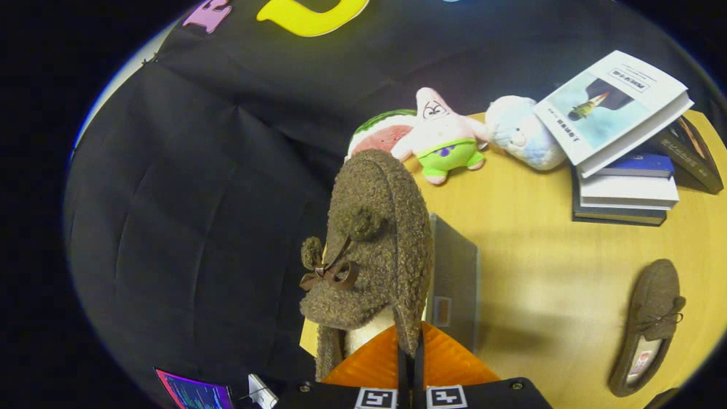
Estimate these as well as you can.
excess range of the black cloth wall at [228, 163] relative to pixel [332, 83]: 18.0 cm
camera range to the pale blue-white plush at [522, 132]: 32.5 cm
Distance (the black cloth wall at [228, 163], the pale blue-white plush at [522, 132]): 100.7 cm
